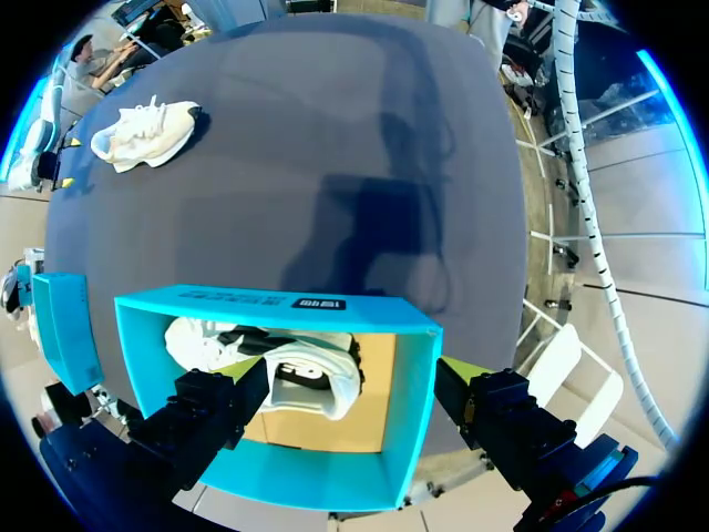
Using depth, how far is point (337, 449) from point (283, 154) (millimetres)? The distance separating point (337, 449) and point (283, 154) is roughly 500 mm.
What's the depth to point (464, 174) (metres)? Seen from the camera, point (464, 174) lies at a depth of 0.32 m.
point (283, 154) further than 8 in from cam yes
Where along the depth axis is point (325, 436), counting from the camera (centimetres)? Along the camera's viewing axis, point (325, 436) is 33 cm out.
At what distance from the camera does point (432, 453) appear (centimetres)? From the lens, point (432, 453) is about 34 cm away.
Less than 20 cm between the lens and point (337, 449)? no
